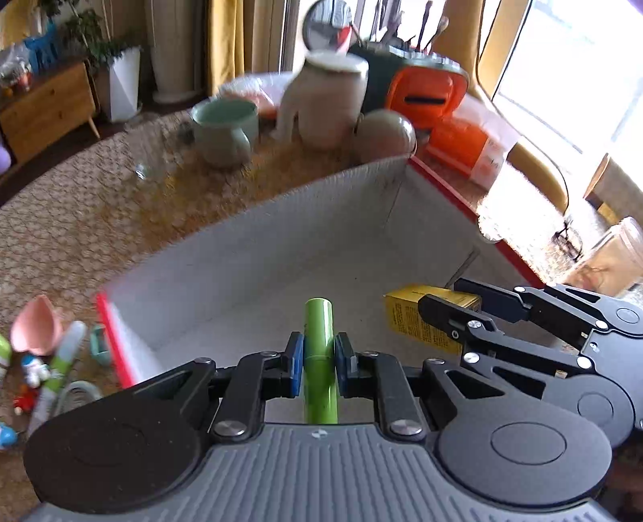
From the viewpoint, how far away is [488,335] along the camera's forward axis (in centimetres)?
12.7

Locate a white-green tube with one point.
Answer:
(60, 361)

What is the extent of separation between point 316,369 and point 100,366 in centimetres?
22.2

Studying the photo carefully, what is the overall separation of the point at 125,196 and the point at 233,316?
0.772 ft

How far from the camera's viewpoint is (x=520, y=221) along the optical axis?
39.8cm

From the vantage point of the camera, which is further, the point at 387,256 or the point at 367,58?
the point at 367,58

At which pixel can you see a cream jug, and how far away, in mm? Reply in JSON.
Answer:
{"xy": [326, 100], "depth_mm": 342}

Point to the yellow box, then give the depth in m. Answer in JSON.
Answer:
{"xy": [406, 317], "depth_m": 0.214}

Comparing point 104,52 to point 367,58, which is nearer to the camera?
point 367,58

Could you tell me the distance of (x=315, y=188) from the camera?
0.21 meters

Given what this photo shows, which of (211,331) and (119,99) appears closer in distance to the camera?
(211,331)

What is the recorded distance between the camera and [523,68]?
1.52 meters

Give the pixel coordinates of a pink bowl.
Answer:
[34,329]

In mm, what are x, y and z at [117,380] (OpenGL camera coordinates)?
(-178, -99, -209)

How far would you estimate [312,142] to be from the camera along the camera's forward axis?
1.343ft

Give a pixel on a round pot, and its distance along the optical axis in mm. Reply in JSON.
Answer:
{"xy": [384, 134], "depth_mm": 357}

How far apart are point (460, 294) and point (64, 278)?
39.5 cm

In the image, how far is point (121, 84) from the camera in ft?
3.51

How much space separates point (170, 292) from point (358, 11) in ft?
7.75

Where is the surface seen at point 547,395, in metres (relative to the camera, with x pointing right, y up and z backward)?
(0.085, -0.048, -0.081)

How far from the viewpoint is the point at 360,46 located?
1.246ft

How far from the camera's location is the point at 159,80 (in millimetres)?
1278

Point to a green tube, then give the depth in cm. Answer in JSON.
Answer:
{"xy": [320, 337], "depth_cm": 13.6}
